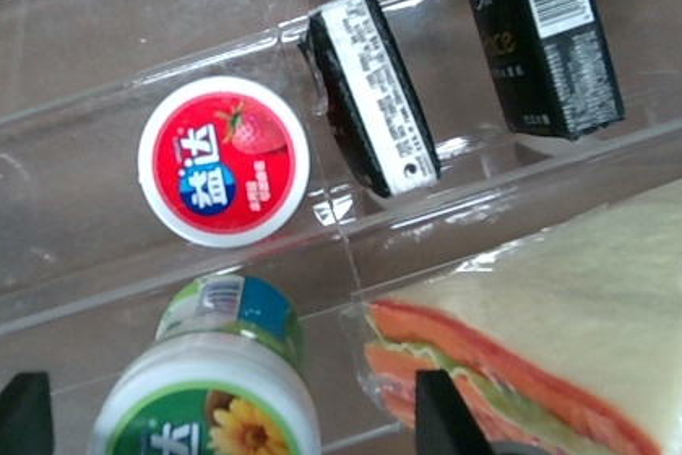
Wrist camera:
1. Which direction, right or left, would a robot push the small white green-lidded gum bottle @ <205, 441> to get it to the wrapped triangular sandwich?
Right
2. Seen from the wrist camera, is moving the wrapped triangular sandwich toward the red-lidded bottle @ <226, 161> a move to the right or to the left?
Left
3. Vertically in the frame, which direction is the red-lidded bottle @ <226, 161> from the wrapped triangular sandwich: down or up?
Up
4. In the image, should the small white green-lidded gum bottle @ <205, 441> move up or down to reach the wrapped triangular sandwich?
Up
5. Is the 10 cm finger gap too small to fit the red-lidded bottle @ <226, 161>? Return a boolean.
False
